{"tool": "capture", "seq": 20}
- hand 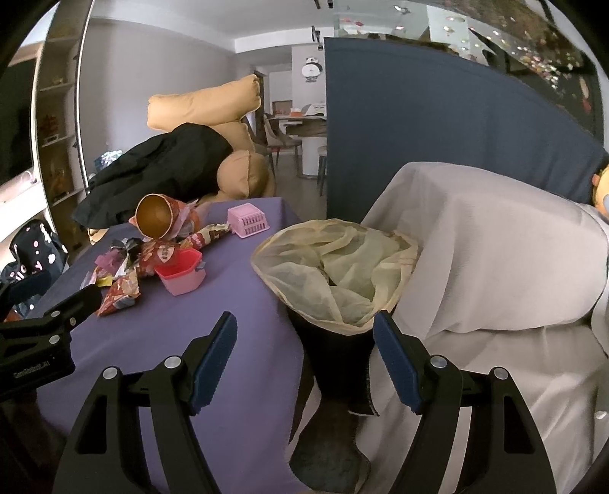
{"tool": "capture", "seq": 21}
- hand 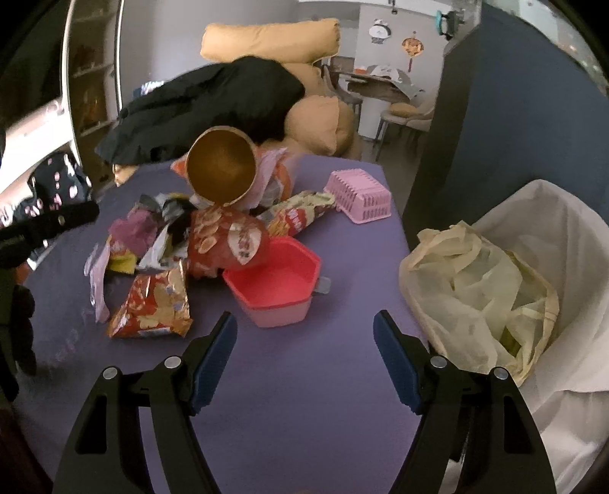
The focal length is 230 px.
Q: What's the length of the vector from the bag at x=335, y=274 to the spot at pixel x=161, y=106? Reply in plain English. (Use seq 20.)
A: 1.267 m or so.
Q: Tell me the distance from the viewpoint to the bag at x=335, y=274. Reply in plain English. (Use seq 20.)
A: 0.352 m or so.
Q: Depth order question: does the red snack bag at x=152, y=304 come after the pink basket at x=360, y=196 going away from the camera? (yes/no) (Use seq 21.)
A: No
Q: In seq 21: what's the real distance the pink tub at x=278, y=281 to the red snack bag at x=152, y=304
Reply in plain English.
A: Somewhere around 0.103 m.
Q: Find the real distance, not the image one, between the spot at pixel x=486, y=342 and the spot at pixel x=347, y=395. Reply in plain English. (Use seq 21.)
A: They're about 0.129 m apart.
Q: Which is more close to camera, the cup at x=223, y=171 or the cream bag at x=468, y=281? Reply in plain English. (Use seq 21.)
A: The closer one is the cup.
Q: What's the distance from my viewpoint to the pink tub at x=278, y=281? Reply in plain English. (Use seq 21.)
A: The pink tub at x=278, y=281 sits about 0.187 m away.
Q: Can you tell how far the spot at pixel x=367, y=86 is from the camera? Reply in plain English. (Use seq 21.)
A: I'd estimate 2.048 m.
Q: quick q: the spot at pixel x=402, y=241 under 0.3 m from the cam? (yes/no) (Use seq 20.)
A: No
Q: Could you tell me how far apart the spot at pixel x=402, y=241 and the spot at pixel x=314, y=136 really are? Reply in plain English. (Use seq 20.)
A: approx 2.614 m
